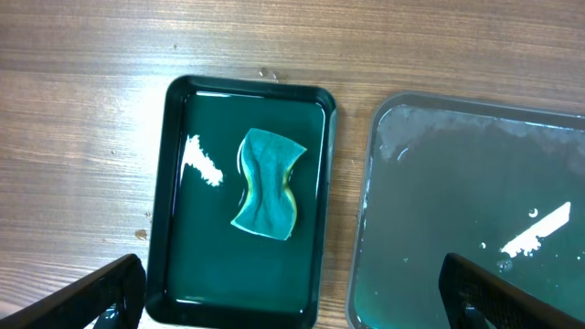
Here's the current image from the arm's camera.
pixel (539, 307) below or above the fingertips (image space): Below.
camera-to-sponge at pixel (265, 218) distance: 33 cm.
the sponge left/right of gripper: Left.
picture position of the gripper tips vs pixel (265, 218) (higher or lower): Lower.
